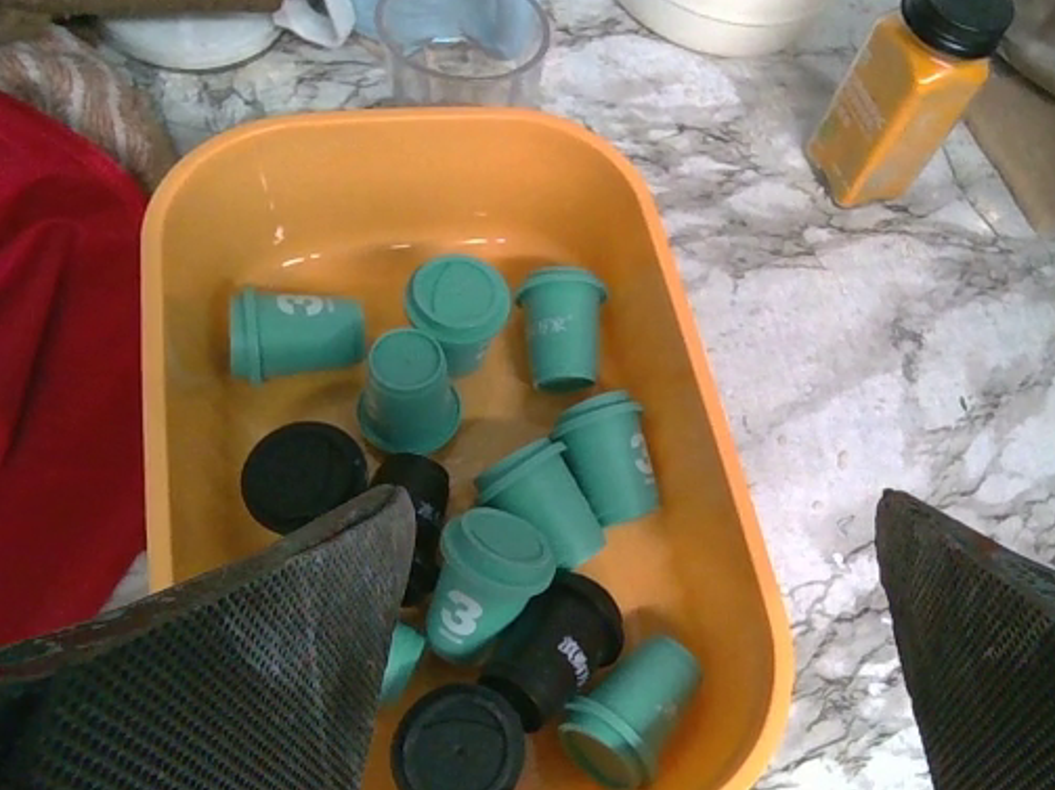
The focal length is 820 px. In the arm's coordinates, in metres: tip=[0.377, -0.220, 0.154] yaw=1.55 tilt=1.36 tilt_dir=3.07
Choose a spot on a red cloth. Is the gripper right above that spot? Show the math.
Red cloth: pixel (59, 206)
Going straight down, the gripper lands at: (544, 630)
Offset right in the picture ≈ -0.180 m
Offset up in the picture ≈ 0.145 m
Picture right, in the arm's axes = (cos(yaw), sin(yaw)) = (cos(1.55), sin(1.55)) = (0.021, 1.000)
Picture up, in the arm's axes = (-sin(yaw), cos(yaw)) = (-1.000, 0.021)
Move = offset right × picture right + offset up × picture up = -0.180 × (0.021, 1.000) + 0.145 × (-1.000, 0.021) = (-0.149, -0.177) m
Target = tip + move = (0.377, -0.220) + (-0.149, -0.177) = (0.228, -0.397) m
Length of the move = √((-0.149)² + (-0.177)²) = 0.231 m
Lined up (within 0.02 m)? 0.231 ≥ 0.02, so no
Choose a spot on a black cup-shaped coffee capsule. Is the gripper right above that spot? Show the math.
Black cup-shaped coffee capsule: pixel (563, 635)
Going straight down, the gripper lands at: (544, 630)
Offset right in the picture ≈ 0.005 m
Offset up in the picture ≈ -0.002 m
Picture right, in the arm's axes = (cos(yaw), sin(yaw)) = (cos(1.55), sin(1.55)) = (0.021, 1.000)
Picture up, in the arm's axes = (-sin(yaw), cos(yaw)) = (-1.000, 0.021)
Move = offset right × picture right + offset up × picture up = 0.005 × (0.021, 1.000) + (-0.002) × (-1.000, 0.021) = (0.002, 0.005) m
Target = tip + move = (0.377, -0.220) + (0.002, 0.005) = (0.379, -0.215) m
Length of the move = √(0.002² + 0.005²) = 0.005 m
Lined up (within 0.02 m)? 0.005 < 0.02, so yes
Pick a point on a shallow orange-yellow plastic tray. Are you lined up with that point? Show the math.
Shallow orange-yellow plastic tray: pixel (307, 204)
Going straight down, the gripper lands at: (544, 630)
Offset right in the picture ≈ -0.094 m
Offset up in the picture ≈ 0.149 m
Picture right, in the arm's axes = (cos(yaw), sin(yaw)) = (cos(1.55), sin(1.55)) = (0.021, 1.000)
Picture up, in the arm's axes = (-sin(yaw), cos(yaw)) = (-1.000, 0.021)
Move = offset right × picture right + offset up × picture up = -0.094 × (0.021, 1.000) + 0.149 × (-1.000, 0.021) = (-0.151, -0.091) m
Target = tip + move = (0.377, -0.220) + (-0.151, -0.091) = (0.226, -0.311) m
Length of the move = √((-0.151)² + (-0.091)²) = 0.176 m
Lined up (within 0.02 m)? 0.176 ≥ 0.02, so no
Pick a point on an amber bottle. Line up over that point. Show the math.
Amber bottle: pixel (923, 63)
Going straight down, the gripper lands at: (544, 630)
Offset right in the picture ≈ 0.134 m
Offset up in the picture ≈ 0.221 m
Picture right, in the arm's axes = (cos(yaw), sin(yaw)) = (cos(1.55), sin(1.55)) = (0.021, 1.000)
Picture up, in the arm's axes = (-sin(yaw), cos(yaw)) = (-1.000, 0.021)
Move = offset right × picture right + offset up × picture up = 0.134 × (0.021, 1.000) + 0.221 × (-1.000, 0.021) = (-0.218, 0.139) m
Target = tip + move = (0.377, -0.220) + (-0.218, 0.139) = (0.159, -0.081) m
Length of the move = √((-0.218)² + 0.139²) = 0.259 m
Lined up already (within 0.02 m)? 0.259 ≥ 0.02, so no
